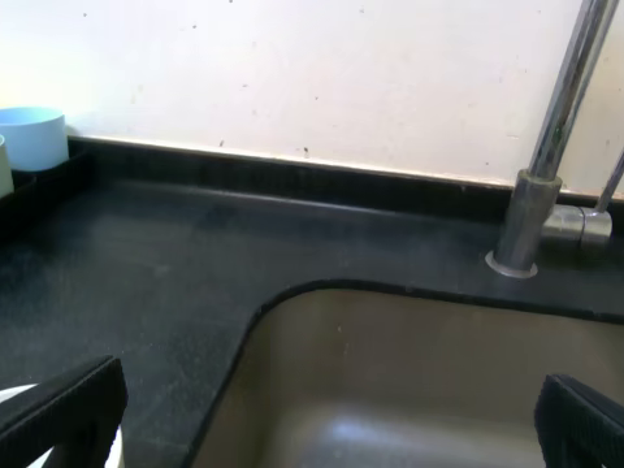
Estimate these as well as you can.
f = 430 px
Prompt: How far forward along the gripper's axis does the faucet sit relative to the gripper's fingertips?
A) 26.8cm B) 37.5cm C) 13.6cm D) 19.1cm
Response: A

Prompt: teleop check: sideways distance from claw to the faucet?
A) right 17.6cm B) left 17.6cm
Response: A

